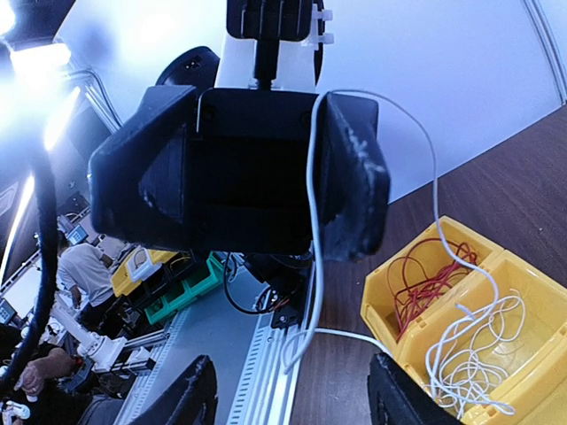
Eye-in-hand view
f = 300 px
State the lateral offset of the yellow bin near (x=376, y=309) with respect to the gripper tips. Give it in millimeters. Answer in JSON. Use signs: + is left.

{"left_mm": -122}

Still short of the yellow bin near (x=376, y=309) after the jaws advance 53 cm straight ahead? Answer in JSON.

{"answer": false}

